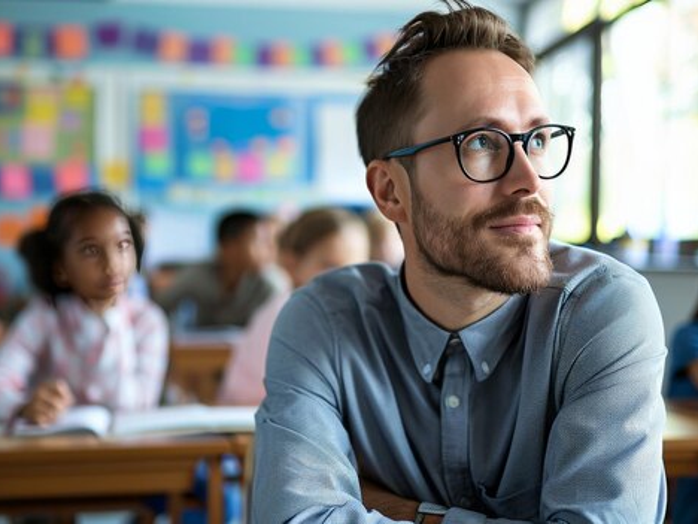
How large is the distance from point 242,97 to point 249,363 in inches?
161

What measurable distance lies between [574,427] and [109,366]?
3.84ft

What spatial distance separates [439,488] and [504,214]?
1.33 ft

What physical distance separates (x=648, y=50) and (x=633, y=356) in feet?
12.0

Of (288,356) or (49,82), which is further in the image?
(49,82)

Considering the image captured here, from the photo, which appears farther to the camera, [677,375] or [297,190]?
[297,190]

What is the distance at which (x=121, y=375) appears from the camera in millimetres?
2058

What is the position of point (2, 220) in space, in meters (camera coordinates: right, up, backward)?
(-2.24, 0.27, -5.94)

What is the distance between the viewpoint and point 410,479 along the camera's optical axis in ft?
4.34

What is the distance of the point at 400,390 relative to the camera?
1339mm

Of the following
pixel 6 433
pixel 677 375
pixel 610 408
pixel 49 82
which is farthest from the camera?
pixel 49 82

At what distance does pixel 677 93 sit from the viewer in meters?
4.23

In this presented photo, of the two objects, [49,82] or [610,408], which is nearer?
[610,408]

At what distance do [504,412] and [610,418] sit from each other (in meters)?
0.15

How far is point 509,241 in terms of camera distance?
1197mm

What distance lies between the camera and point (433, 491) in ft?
4.37

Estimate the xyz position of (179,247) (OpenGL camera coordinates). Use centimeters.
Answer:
(-113, 10, -621)

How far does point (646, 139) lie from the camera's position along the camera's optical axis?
4566 mm

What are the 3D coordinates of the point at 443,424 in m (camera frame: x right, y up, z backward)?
(0.13, -0.22, -1.29)

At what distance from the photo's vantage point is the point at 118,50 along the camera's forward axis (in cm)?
619

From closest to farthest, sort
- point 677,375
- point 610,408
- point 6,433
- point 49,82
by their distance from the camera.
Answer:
point 610,408 → point 6,433 → point 677,375 → point 49,82

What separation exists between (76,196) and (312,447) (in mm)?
519

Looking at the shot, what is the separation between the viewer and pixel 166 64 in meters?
6.25
